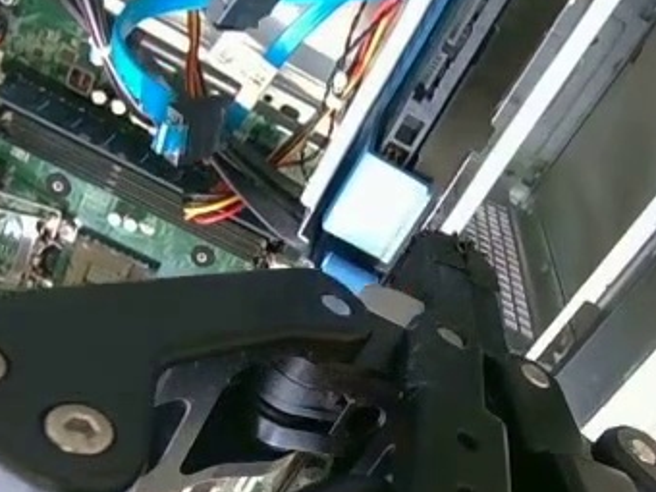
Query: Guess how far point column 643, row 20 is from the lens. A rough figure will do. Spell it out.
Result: thirty-three centimetres
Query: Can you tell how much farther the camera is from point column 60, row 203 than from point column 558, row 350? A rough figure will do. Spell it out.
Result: seventeen centimetres
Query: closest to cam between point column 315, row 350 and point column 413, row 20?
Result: point column 315, row 350
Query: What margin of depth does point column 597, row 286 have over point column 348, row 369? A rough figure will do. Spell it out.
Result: ten centimetres
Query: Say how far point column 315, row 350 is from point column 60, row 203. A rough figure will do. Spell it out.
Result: thirty-one centimetres
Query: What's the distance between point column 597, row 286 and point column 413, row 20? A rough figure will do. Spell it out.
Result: nine centimetres
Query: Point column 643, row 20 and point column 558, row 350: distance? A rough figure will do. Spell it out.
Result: eighteen centimetres
